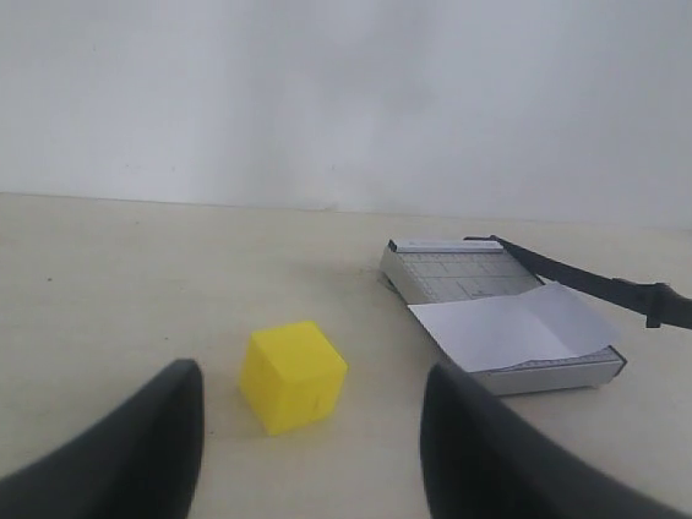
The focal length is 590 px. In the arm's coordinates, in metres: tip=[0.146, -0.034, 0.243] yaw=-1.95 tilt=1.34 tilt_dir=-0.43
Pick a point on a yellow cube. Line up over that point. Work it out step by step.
Yellow cube: at (293, 373)
Going straight down, the gripper lands: below the image
Gap right in the image: about 0.042 m
Gap up in the image: about 0.247 m
Image right, in the arm's axes = (cos(yaw), sin(yaw)) = (cos(-1.95), sin(-1.95)) = (-0.370, -0.929)
Image up, in the arm's axes = (-sin(yaw), cos(yaw)) = (0.929, -0.370)
Move = gap right * image right + gap up * image up = 0.042 * (-0.370, -0.929) + 0.247 * (0.929, -0.370) = (0.214, -0.130) m
Goal = tip + move = (0.146, -0.034) + (0.214, -0.130) = (0.360, -0.164) m
Distance to move = sqrt(0.214^2 + (-0.130)^2) = 0.250 m
Lined up before moving (within 0.02 m)? 0.250 >= 0.02, so no
